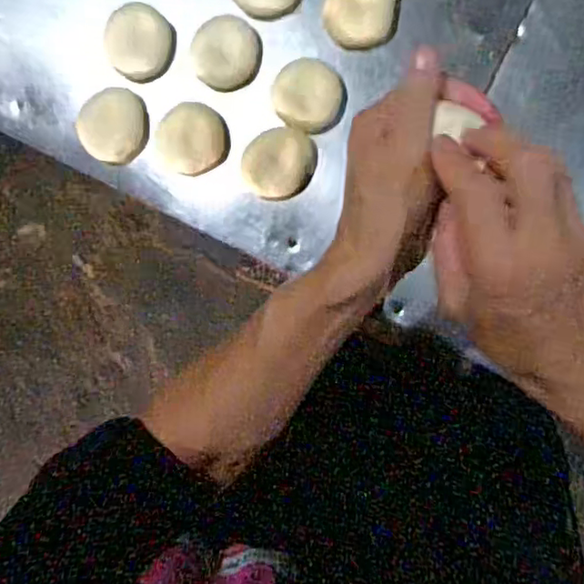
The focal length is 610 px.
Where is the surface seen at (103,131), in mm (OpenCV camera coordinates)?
(-170, -145, 553)

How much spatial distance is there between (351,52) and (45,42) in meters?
0.296

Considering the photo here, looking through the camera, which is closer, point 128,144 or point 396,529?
point 396,529

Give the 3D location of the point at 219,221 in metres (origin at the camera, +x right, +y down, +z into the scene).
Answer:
(-0.068, -0.066, 0.573)

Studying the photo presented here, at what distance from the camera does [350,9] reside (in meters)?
0.517

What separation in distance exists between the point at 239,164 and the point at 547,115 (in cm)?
27.6

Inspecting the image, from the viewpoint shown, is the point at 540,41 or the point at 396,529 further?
the point at 540,41

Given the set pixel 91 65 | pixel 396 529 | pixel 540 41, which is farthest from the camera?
pixel 91 65

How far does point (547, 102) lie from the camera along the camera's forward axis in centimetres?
54.1

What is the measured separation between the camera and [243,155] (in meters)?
0.558

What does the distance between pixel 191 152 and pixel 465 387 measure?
1.045 feet

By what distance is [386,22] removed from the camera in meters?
0.530

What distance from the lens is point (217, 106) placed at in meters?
0.557

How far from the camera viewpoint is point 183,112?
21.52 inches

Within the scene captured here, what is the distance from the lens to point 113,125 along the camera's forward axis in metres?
0.553

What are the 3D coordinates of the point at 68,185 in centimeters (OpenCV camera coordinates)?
(-20.0, -9.6, 54.8)

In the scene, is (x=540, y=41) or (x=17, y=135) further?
(x=17, y=135)

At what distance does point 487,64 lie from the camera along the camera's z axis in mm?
541

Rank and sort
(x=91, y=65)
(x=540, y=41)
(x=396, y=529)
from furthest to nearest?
(x=91, y=65)
(x=540, y=41)
(x=396, y=529)

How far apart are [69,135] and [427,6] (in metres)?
0.361

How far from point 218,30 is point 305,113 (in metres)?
0.113

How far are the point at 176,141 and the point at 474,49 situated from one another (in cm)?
27.8

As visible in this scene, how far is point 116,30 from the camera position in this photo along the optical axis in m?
0.541
